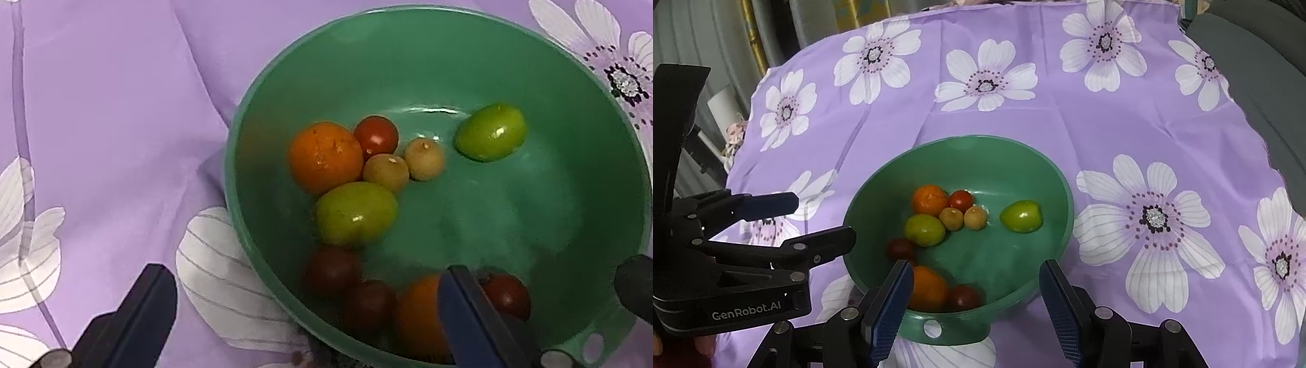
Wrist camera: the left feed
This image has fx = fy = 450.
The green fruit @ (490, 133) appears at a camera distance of 25.3 centimeters.
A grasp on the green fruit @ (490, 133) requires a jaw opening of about 3.4 centimeters.
